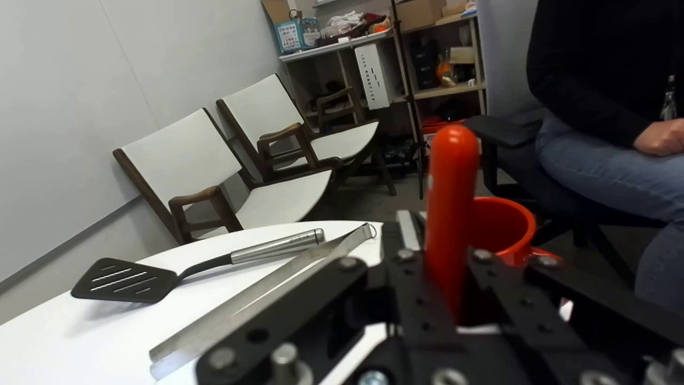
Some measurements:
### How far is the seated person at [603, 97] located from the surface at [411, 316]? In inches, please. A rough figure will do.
43

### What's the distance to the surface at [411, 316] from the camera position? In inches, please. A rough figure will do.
4

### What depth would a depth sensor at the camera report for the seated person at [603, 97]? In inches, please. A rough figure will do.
38

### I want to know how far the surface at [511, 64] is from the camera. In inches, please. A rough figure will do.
48

